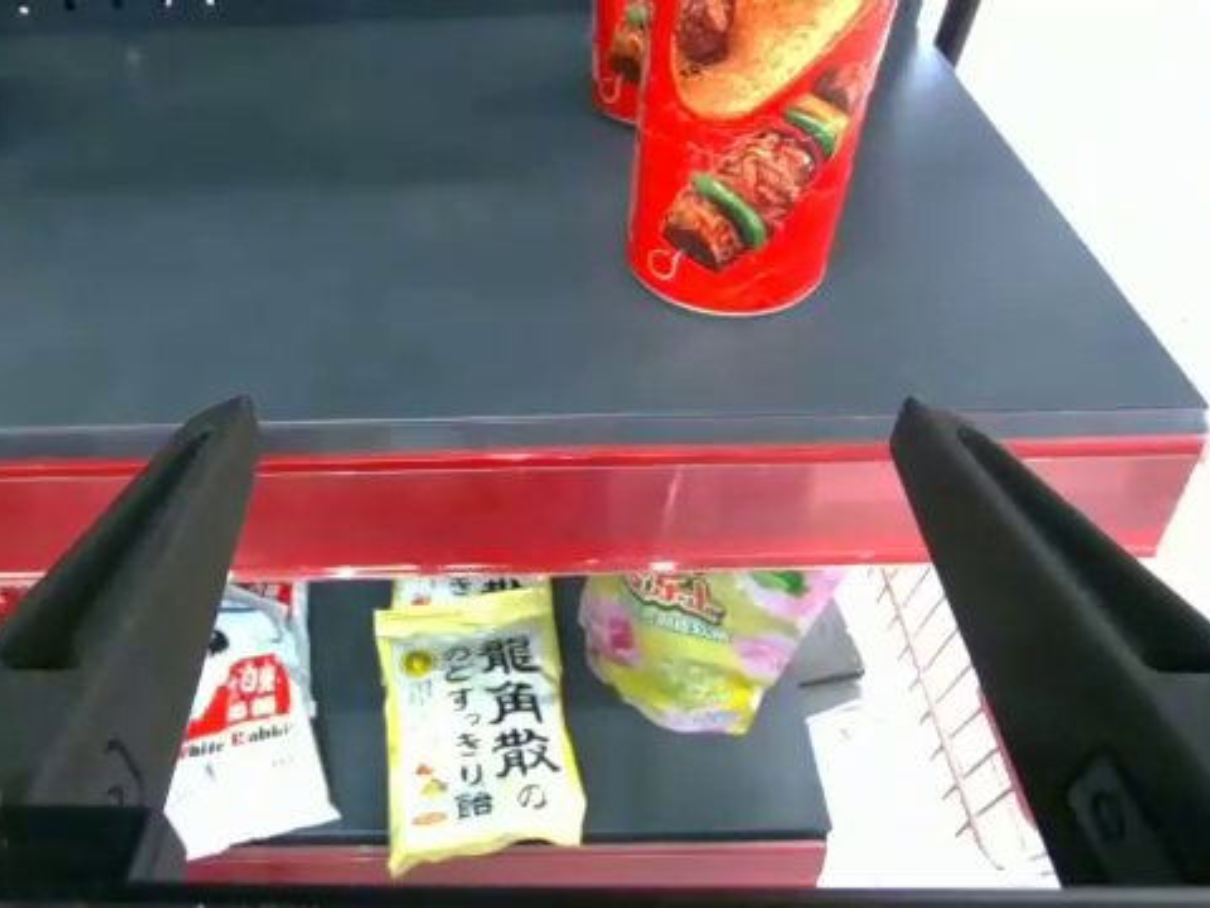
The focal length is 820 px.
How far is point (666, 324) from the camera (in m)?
0.286
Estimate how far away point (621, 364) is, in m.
0.272
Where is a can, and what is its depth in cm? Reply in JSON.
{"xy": [760, 74], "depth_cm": 22.7}
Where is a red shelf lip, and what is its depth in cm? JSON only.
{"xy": [699, 505], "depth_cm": 26.2}
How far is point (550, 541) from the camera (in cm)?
26.7
